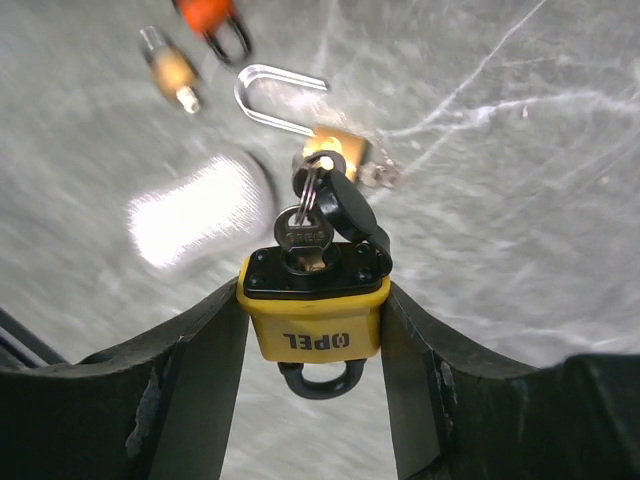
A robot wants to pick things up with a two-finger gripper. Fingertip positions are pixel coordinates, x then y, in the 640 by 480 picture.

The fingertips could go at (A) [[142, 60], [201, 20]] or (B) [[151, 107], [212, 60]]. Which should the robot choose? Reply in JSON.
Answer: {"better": "B", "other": "misses"}

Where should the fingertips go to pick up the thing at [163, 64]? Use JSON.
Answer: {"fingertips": [[155, 98], [204, 63]]}

